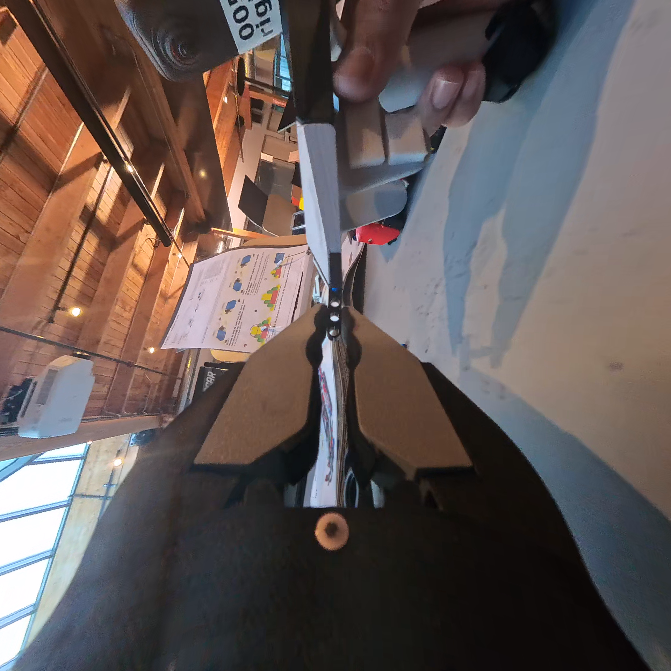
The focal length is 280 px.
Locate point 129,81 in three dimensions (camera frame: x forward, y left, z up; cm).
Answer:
(367.8, 269.6, 331.2)

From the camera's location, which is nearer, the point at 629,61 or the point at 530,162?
the point at 629,61

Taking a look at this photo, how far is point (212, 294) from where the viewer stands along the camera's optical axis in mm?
740

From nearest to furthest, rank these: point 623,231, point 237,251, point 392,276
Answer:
1. point 623,231
2. point 392,276
3. point 237,251

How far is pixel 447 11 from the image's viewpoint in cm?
13.2

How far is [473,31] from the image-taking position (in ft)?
0.44

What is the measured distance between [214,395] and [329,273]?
2.93 inches

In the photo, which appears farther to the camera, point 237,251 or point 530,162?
point 237,251

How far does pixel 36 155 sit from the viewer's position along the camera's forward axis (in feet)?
9.36

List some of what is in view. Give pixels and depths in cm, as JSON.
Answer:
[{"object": "grey table", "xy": [544, 254], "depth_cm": 12.2}, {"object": "beam", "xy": [333, 319], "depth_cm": 13.2}]

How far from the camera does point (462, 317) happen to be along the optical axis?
17.0 centimetres

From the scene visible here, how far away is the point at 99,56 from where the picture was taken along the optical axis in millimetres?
3436

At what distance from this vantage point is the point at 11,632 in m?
4.64

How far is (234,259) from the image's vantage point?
2.466 ft

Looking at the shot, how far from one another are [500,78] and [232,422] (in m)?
0.20

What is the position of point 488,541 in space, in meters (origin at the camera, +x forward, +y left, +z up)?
(0.049, -0.026, -0.036)

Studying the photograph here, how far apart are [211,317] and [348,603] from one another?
2.420ft
